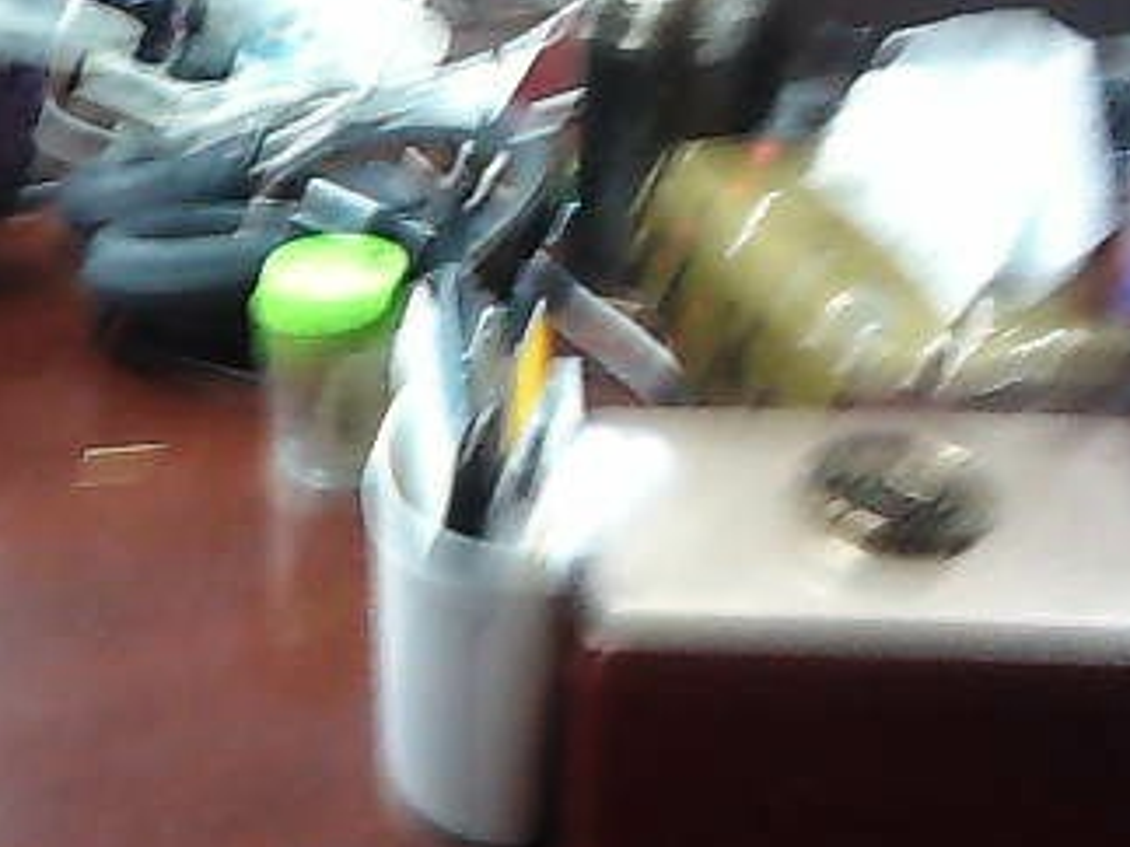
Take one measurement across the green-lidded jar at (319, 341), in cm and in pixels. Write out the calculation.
Real size ≈ 8.9 cm
Edges: (296, 480), (338, 235)
Apparent size = √((338 - 296)² + (480 - 235)²) = 249 px
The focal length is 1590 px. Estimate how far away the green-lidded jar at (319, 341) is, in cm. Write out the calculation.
Distance = focal length · real size / apparent size = 1590 · 8.9 / 249 = 56.8 cm
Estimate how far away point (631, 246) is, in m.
0.675
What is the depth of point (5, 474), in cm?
58.8
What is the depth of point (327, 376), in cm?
54.6
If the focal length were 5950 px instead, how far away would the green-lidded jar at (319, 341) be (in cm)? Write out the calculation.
Distance = focal length · real size / apparent size = 5950 · 8.9 / 249 = 212.7 cm
